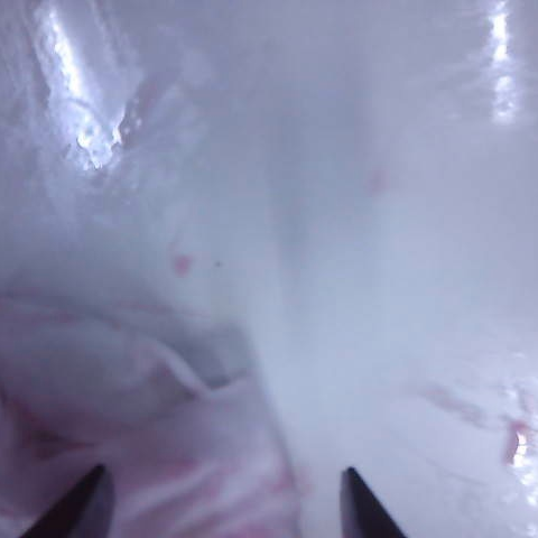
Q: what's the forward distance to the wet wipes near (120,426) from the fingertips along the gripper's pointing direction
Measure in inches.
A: Roughly 1.5 in.
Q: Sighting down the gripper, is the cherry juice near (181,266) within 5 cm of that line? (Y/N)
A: Y
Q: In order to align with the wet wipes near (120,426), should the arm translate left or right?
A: Left, that's it.
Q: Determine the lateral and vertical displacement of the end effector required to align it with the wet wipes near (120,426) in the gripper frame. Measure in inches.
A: Move the gripper 1.3 in left and 1.0 in down.
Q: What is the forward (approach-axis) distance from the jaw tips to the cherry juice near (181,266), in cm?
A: Looks like 6.0 cm.
